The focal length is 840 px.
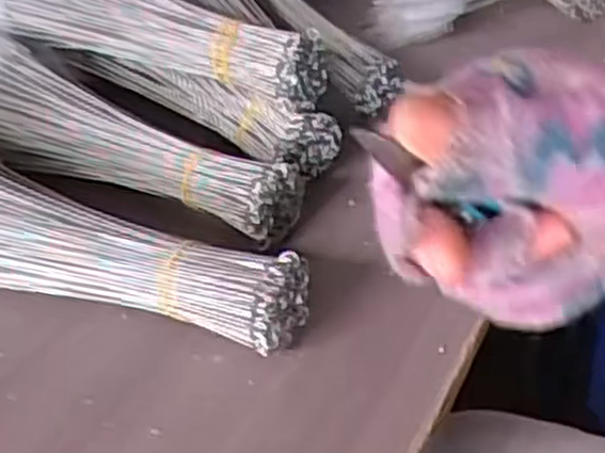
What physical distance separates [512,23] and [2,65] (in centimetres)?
41.0

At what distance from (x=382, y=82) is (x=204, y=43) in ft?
0.420

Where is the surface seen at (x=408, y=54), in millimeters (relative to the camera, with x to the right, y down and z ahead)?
(91, -146, 714)

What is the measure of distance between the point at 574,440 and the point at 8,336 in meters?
0.332

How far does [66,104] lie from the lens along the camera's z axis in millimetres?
576

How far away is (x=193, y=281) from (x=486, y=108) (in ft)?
0.822

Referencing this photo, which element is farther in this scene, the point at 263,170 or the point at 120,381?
the point at 263,170

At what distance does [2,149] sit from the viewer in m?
0.569

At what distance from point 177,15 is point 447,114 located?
40.2cm

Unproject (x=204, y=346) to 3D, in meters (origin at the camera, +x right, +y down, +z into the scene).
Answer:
(-0.050, 0.063, 0.448)

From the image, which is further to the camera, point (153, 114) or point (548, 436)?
point (153, 114)

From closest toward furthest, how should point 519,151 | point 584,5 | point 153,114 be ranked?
point 519,151, point 153,114, point 584,5

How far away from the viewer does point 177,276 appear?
0.435 m

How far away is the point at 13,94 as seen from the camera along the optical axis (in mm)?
587

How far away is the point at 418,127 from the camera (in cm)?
20.2

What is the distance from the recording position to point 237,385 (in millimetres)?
429

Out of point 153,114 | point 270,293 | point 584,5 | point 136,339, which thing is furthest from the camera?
point 584,5

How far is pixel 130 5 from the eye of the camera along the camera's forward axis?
0.590m

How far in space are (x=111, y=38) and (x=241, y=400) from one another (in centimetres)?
29.8

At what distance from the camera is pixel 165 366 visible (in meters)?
0.443

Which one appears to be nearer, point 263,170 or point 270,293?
point 270,293

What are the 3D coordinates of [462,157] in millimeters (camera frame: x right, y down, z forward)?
(39, -17, 201)

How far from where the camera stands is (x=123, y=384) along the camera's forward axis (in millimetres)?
435
